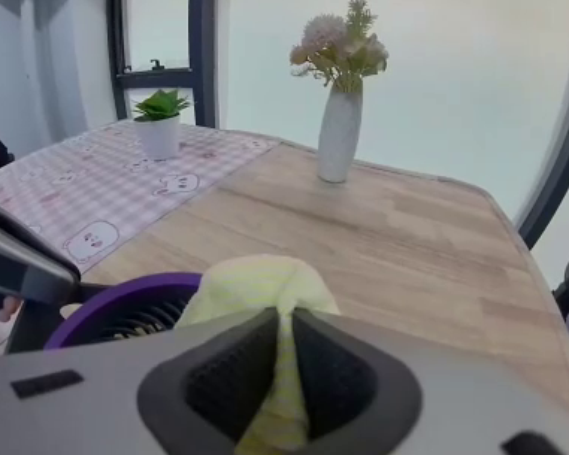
**Need depth of the cloth at x=254, y=297 from the camera. Answer in a sentence.**
The z-distance from the camera to the cloth at x=254, y=297 is 13.0 centimeters.

**Need depth of the spot at pixel x=262, y=269 from the camera. Answer in a sentence.**
The z-distance from the camera to the spot at pixel x=262, y=269 is 13.5 centimeters.

**Need depth of the spot at pixel x=179, y=245 from the camera. Answer in a sentence.**
The z-distance from the camera to the spot at pixel x=179, y=245 is 27.9 centimeters.

**Need depth of the spot at pixel x=293, y=102 from the camera. Answer in a sentence.**
The z-distance from the camera to the spot at pixel x=293, y=102 is 95.3 centimeters.

**Need depth of the spot at pixel x=454, y=30 from the camera. Answer in a sentence.**
The z-distance from the camera to the spot at pixel x=454, y=30 is 50.2 centimeters.

**Need depth of the spot at pixel x=241, y=158 from the camera. Answer in a sentence.**
The z-distance from the camera to the spot at pixel x=241, y=158 is 50.6 centimeters.

**What's the distance to the spot at pixel x=135, y=57 from the camera position? Answer in a sentence.**
The estimated depth of the spot at pixel x=135, y=57 from the camera is 114.9 centimeters.

**how far away is the spot at pixel x=147, y=102 from the camera in this shot
Answer in a sentence.**
Relative to the camera, the spot at pixel x=147, y=102 sits at a depth of 39.0 centimeters.

